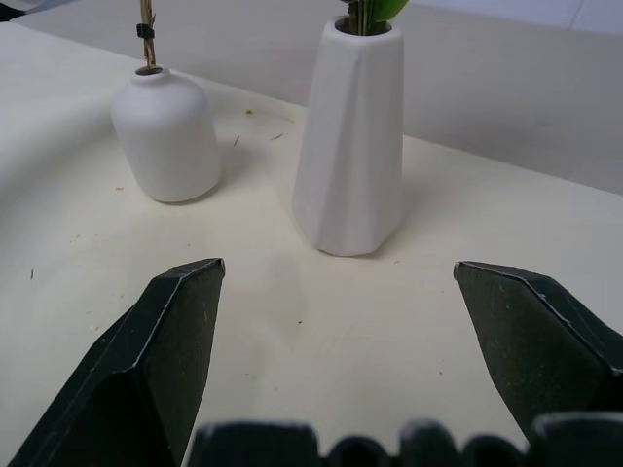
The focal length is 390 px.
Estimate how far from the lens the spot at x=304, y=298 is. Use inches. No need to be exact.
I'd say 10 inches.
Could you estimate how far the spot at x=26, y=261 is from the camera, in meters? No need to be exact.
Depth: 0.27 meters.
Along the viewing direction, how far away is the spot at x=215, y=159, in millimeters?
I'd estimate 317 millimeters.
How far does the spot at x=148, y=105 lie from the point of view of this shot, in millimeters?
I'd estimate 262 millimeters.
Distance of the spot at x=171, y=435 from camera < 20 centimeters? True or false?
true
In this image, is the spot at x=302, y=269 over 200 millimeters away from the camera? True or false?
true
